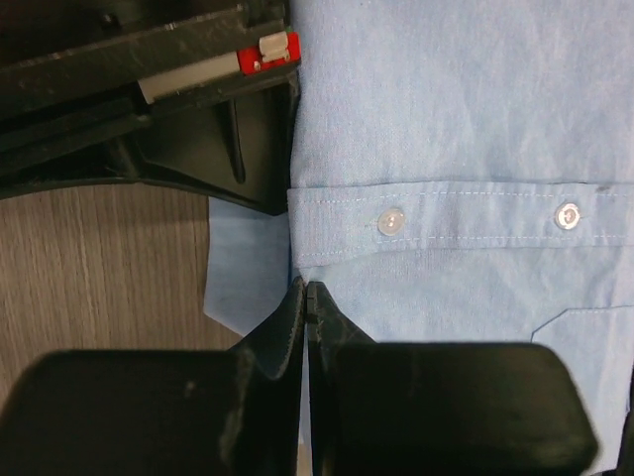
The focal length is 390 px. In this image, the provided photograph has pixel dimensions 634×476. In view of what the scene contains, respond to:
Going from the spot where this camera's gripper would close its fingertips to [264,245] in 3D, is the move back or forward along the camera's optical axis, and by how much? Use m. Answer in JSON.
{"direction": "forward", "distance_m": 0.053}

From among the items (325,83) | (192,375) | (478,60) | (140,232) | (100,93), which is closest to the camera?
(192,375)

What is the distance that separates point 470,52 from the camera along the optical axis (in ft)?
0.573

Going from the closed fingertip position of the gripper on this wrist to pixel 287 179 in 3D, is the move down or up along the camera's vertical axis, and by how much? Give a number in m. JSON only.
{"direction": "up", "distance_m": 0.045}

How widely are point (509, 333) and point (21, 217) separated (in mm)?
257

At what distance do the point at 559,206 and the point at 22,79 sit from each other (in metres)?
0.223

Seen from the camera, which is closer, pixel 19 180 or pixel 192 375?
pixel 192 375

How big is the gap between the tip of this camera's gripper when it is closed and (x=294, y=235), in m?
0.027

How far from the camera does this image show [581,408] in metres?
0.032

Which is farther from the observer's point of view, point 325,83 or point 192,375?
point 325,83

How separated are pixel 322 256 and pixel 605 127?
0.530 ft

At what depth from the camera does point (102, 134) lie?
0.110 meters

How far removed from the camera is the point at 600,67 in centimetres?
19.0

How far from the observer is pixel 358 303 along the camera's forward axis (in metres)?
0.186

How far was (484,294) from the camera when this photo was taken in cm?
20.2

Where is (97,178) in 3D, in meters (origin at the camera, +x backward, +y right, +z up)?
(-0.122, -0.069, 0.020)

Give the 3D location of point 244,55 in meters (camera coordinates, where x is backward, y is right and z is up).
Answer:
(-0.109, -0.021, 0.052)

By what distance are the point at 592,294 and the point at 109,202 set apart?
264 mm

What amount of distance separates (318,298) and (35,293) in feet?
0.525

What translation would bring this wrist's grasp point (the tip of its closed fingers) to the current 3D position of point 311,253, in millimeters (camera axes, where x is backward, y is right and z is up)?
(-19, 1, 13)

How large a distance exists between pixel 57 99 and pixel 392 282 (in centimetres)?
14.8

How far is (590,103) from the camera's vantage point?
0.193 meters

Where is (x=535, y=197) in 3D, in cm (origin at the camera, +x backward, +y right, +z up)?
(-19.6, 11.0, 2.1)

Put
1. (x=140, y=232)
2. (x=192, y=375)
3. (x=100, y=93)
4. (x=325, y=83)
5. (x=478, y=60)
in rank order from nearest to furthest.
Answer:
(x=192, y=375) → (x=100, y=93) → (x=325, y=83) → (x=478, y=60) → (x=140, y=232)

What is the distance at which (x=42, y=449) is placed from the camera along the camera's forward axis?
2.9 cm

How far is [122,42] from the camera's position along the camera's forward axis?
90 millimetres

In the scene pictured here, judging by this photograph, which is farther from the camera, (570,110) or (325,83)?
(570,110)
